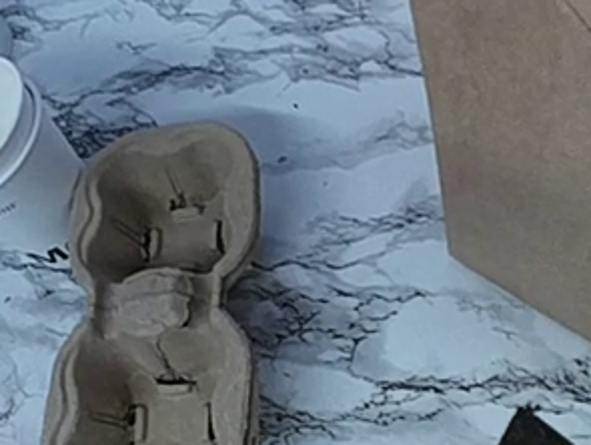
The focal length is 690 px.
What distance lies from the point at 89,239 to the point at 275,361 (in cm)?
11.9

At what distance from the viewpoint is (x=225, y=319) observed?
31.8 cm

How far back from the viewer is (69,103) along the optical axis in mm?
497

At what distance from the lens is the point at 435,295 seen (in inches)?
14.09

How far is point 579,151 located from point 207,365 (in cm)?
21.7

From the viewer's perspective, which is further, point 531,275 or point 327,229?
point 327,229

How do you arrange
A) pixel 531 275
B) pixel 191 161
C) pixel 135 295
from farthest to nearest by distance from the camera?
pixel 191 161 > pixel 135 295 > pixel 531 275

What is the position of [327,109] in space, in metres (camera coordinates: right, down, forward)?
(0.020, -0.071, 0.431)

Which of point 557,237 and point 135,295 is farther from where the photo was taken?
point 135,295

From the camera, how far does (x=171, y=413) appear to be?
34.7 centimetres

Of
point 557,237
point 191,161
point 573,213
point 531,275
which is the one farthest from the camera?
point 191,161

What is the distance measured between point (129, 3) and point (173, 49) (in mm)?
79

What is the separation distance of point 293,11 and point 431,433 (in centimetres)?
30.3

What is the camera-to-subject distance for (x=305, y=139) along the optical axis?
16.70 inches

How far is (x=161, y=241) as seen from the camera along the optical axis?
15.68 inches

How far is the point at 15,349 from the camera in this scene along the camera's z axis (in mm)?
405

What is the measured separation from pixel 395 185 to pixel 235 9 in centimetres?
19.9

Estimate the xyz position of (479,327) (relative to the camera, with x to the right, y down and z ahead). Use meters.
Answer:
(0.094, 0.054, 0.343)

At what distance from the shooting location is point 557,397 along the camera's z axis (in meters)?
0.317

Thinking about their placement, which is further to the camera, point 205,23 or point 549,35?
point 205,23

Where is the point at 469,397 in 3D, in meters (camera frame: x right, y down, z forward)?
(0.086, 0.087, 0.329)

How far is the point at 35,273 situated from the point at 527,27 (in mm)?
354

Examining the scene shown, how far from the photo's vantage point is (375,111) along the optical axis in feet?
1.379
